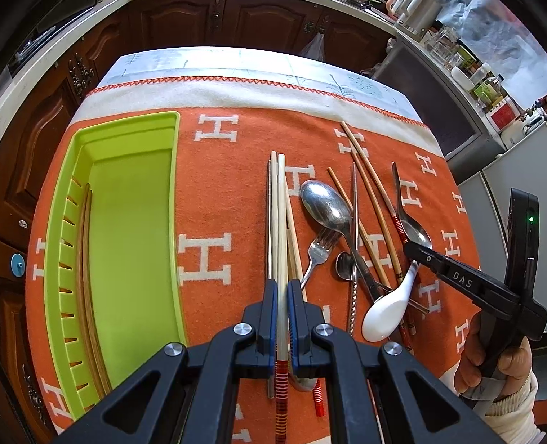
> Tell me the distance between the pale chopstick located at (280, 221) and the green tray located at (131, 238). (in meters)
0.134
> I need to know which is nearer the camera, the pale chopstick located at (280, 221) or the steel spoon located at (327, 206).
pale chopstick
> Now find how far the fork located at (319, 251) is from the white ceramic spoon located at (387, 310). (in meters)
0.092
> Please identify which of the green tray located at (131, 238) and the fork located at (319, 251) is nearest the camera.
green tray
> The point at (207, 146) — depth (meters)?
0.221
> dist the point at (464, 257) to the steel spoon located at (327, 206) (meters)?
0.288
